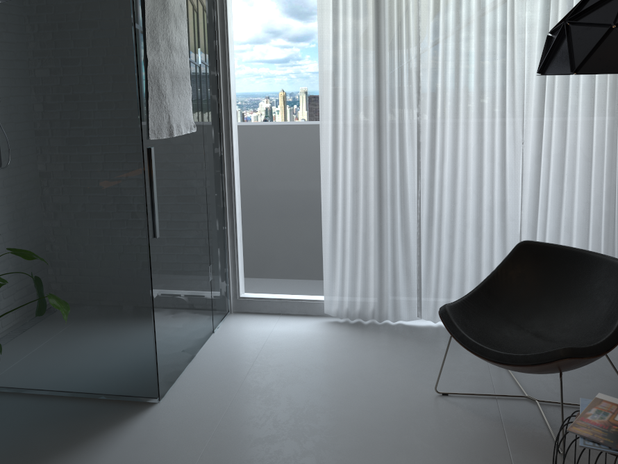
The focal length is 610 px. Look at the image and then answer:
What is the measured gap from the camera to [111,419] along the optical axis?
302cm

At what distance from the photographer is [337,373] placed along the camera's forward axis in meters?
3.41

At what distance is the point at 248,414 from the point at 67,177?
1436mm

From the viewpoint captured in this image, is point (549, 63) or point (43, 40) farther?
point (43, 40)

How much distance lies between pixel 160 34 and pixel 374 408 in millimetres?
2104

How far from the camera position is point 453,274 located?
3.89m

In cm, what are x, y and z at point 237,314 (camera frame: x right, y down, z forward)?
(-49, 56, 425)

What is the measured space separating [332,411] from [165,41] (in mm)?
1997

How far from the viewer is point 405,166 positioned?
3.78 metres

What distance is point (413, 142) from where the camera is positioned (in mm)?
3730

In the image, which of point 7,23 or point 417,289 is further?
point 417,289

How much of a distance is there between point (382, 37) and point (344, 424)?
2186mm

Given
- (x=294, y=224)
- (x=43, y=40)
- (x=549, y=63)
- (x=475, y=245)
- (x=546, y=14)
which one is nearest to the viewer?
(x=549, y=63)

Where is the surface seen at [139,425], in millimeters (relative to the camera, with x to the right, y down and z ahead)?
(-793, 896, 2963)

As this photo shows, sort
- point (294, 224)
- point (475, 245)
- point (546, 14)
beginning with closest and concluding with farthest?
point (546, 14)
point (475, 245)
point (294, 224)

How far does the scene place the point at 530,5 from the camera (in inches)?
135

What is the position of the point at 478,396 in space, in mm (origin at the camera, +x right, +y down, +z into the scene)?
(838, 807, 3142)

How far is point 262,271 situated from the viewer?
4.25 metres

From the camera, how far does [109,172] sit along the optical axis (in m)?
2.90

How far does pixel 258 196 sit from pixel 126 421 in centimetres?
167

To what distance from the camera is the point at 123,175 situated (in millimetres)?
2893

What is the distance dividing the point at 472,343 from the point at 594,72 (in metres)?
1.54

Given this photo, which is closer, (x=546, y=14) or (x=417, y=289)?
(x=546, y=14)
